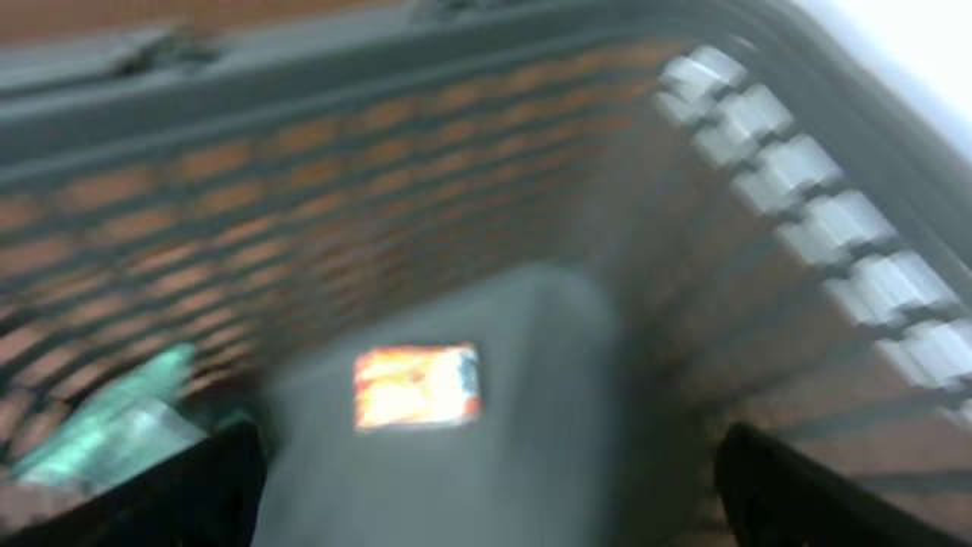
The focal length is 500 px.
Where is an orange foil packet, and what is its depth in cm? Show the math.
Pixel: (416, 385)
Endpoints: (354, 389), (477, 384)
Size in pixels = √((477 - 354)² + (389 - 384)²) = 123 px
Actual size ≈ 9.1 cm
Depth = focal length × actual size / size in pixels = 500 × 9.1 / 123 = 37.0 cm
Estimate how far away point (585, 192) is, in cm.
35.1
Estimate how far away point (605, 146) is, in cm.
31.5
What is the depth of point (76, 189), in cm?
17.4
